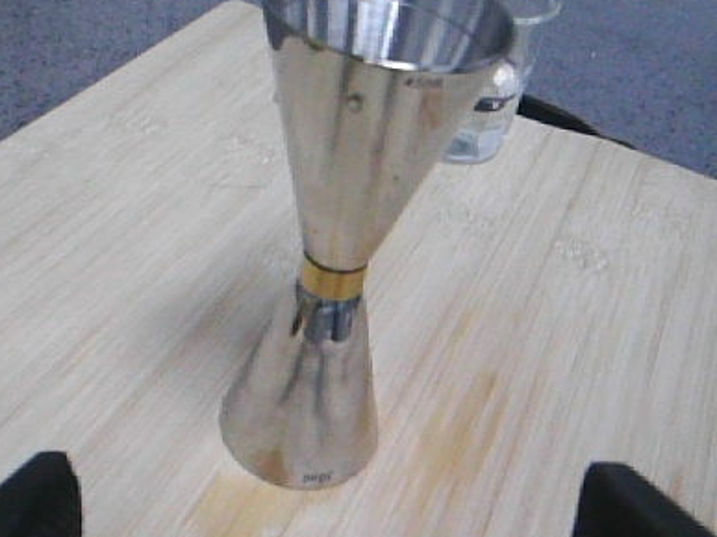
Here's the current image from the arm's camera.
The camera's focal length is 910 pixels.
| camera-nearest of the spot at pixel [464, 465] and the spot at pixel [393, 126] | The spot at pixel [393, 126] |
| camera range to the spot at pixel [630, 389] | 26.9 cm |
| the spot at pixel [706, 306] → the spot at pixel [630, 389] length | 5.9 cm |
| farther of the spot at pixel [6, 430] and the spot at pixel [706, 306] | The spot at pixel [706, 306] |
